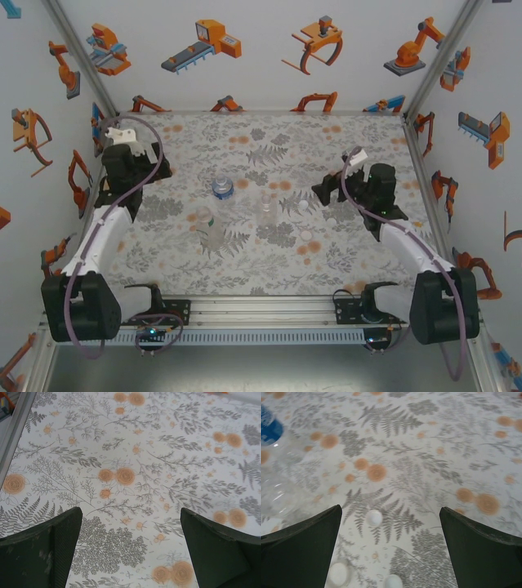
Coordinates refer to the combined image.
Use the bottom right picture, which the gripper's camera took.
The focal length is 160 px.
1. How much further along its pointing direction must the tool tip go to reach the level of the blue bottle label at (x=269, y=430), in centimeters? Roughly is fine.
18 cm along the approach axis.
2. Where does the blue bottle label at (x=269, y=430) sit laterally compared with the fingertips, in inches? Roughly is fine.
Around 9 in to the left.
